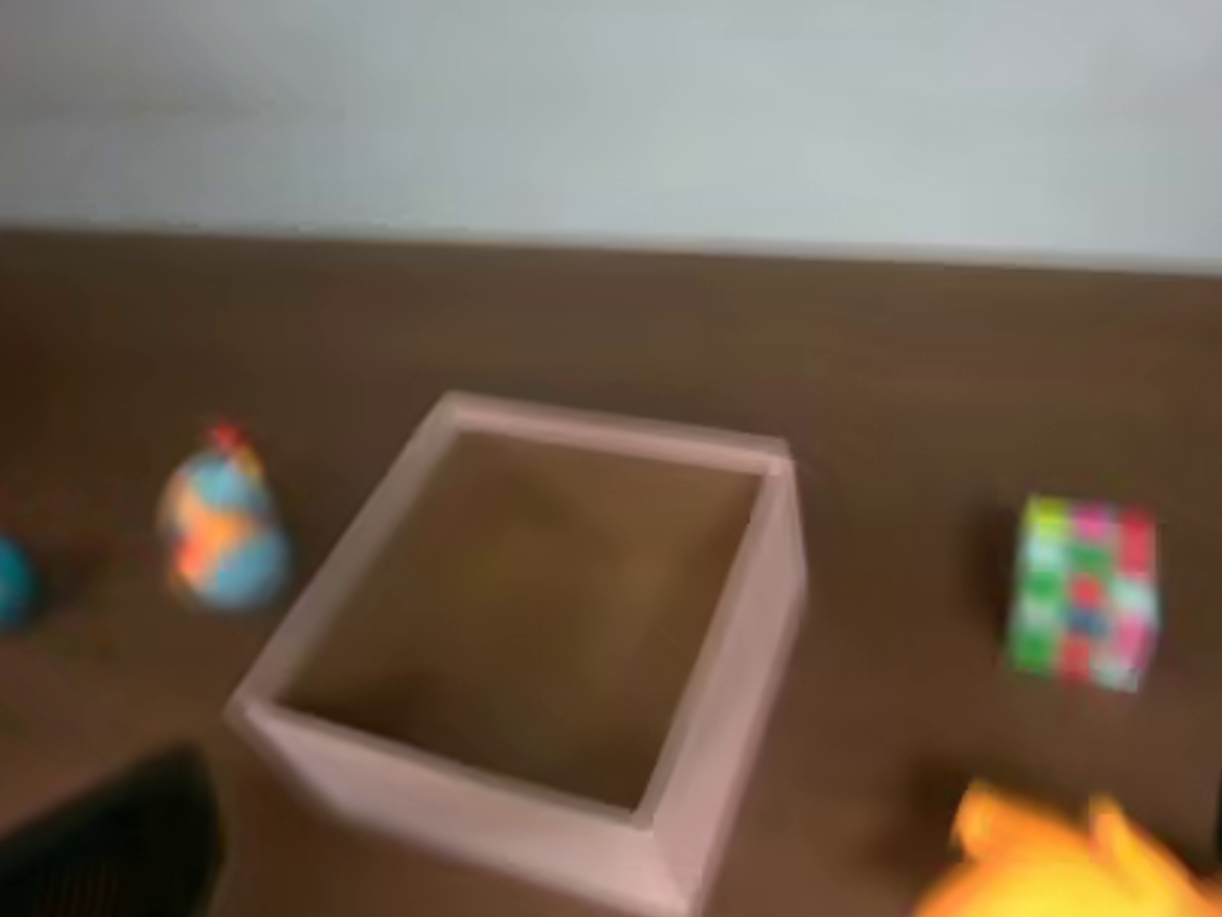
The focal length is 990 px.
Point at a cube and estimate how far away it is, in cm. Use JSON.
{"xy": [1087, 543], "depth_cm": 45.2}
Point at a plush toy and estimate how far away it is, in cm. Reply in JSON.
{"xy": [228, 546], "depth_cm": 55.3}
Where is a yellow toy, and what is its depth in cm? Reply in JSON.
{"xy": [1069, 906], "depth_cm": 34.2}
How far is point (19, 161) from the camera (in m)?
0.898
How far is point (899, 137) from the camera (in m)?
0.655
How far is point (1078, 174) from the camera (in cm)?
63.9
